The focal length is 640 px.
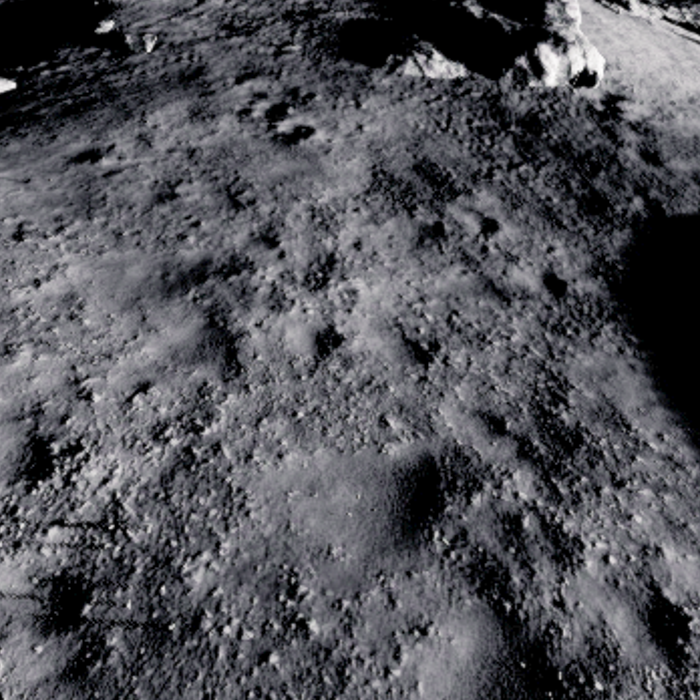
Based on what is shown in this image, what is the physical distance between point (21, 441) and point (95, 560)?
133 centimetres

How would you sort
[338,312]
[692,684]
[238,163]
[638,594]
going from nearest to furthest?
[692,684], [638,594], [338,312], [238,163]

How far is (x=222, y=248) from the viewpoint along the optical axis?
27.9 ft

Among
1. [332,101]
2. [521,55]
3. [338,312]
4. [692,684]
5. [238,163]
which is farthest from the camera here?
[521,55]

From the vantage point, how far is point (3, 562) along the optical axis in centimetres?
401

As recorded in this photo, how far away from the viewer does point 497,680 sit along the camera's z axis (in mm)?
3906

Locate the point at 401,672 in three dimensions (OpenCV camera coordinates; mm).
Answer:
(317, 2012, 3839)

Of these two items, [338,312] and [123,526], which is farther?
[338,312]

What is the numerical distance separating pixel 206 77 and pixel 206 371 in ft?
35.9

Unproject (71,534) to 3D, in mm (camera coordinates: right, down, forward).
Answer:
(-1980, 1314, 4324)

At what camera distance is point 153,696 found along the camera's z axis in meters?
3.49

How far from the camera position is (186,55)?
16.0 meters

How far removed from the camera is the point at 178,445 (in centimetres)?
529

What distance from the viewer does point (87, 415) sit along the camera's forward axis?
5.33 m

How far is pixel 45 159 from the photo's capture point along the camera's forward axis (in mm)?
10080

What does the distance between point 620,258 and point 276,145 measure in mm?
6323

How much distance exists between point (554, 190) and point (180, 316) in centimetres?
869

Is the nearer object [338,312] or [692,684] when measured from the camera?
[692,684]

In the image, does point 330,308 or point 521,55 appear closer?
point 330,308

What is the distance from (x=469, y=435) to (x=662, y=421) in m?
2.29

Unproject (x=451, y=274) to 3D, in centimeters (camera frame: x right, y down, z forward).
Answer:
(138, -99, 920)

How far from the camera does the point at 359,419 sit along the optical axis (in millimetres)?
6013

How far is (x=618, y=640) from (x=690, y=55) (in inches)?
1327
